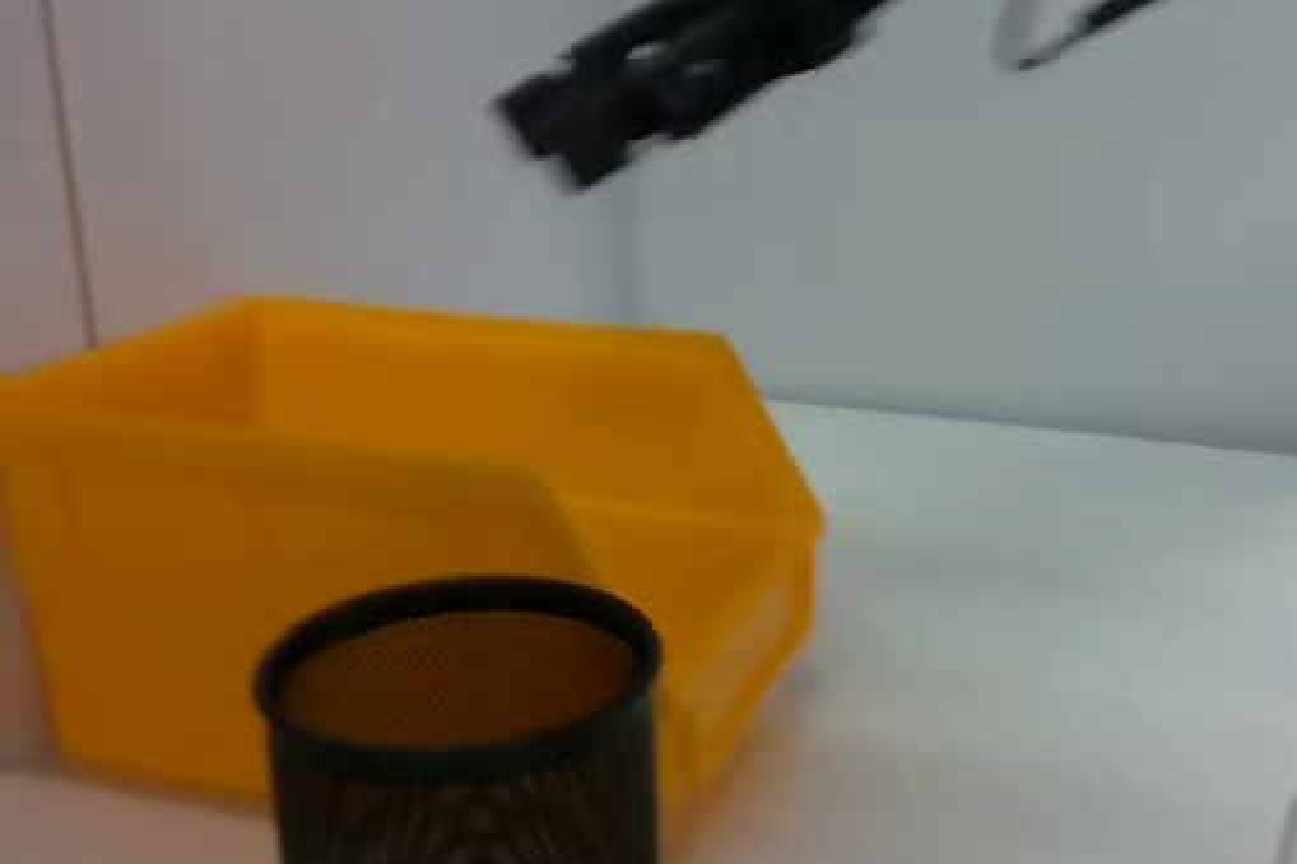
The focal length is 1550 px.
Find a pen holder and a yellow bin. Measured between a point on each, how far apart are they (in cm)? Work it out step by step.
Pen holder: pixel (462, 725), depth ~ 37.0 cm
Yellow bin: pixel (235, 470), depth ~ 41.6 cm
Difference across the image ~ 9.2 cm
Depth difference = 41.6 - 37.0 = 4.6 cm
Straight-line distance = sqrt(difference across the image**2 + depth difference**2) = sqrt(9.2**2 + 4.6**2) = 10.3 cm
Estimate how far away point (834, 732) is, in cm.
51.0
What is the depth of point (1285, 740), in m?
0.509
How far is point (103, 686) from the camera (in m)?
0.465
